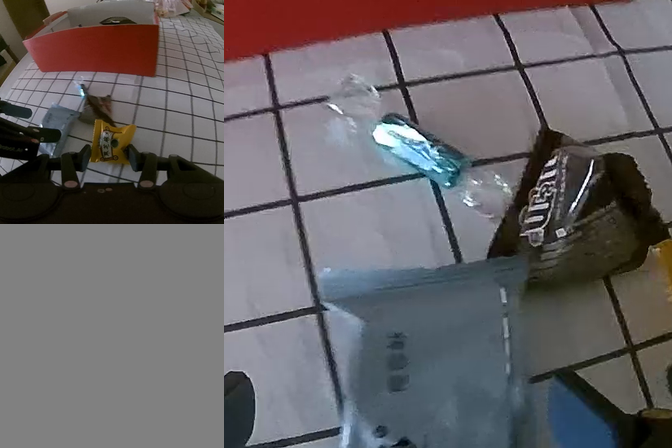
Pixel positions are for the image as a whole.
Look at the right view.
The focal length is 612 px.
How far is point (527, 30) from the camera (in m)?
0.241
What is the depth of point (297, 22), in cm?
21.3
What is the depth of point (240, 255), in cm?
19.5
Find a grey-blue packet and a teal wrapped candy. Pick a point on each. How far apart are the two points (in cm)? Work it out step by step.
Grey-blue packet: pixel (433, 393), depth ≈ 15.8 cm
Teal wrapped candy: pixel (417, 153), depth ≈ 20.3 cm
Offset in the image plane ≈ 6.9 cm
Depth offset = 20.3 - 15.8 = 4.5 cm
Distance = √(offset in the image plane² + depth offset²) = √(6.9² + 4.5²) = 8.2 cm
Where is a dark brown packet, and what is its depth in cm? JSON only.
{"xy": [572, 215], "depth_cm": 17.2}
